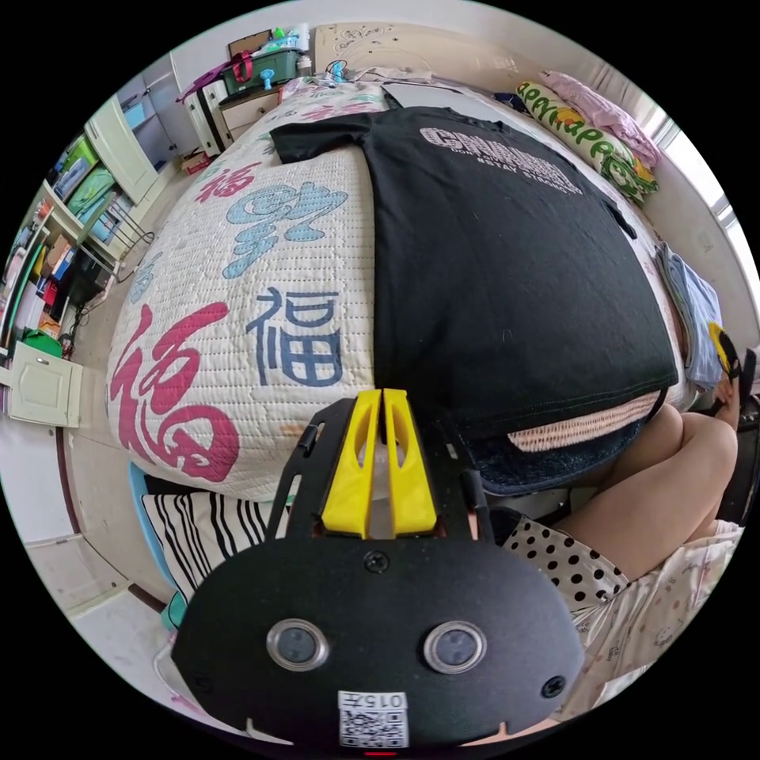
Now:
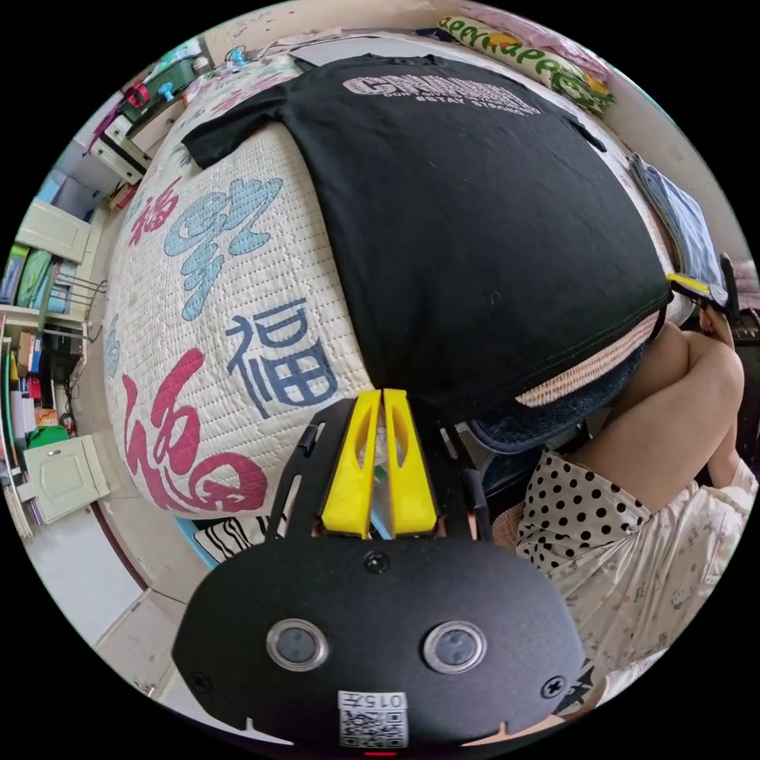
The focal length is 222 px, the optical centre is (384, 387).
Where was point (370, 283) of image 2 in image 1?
[398, 294]
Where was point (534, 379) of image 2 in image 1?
[530, 420]
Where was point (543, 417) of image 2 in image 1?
[532, 466]
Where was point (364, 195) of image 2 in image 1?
[413, 225]
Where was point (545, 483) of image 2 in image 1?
[520, 548]
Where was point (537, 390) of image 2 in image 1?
[530, 434]
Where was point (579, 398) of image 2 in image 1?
[571, 455]
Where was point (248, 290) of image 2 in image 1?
[290, 271]
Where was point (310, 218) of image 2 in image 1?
[363, 232]
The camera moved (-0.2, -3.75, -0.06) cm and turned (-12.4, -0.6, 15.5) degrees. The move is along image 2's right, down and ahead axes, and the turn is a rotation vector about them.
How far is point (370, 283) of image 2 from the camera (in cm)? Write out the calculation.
Match in image 1: (398, 294)
Lens distortion: small
Corrected for the turn = (398, 294) rotated by (12.4, 0.6, -15.5) degrees = (367, 231)
Shift in y = 231 - 283 = -52 px
Pixels from centre = 231 - 387 = -156 px
Depth = (focal length * move down - pixels from centre * move ahead) / shift = (222 * (-3.75) - (-156) * (-0.06)) / (-52) = (-832.5 - 9.36) / (-52) = -841.86 / (-52) = 16.2 cm
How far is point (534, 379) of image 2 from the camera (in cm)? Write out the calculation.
Match in image 1: (530, 420)
Lens distortion: too large to triangulate
Depth ~ 17.1 cm
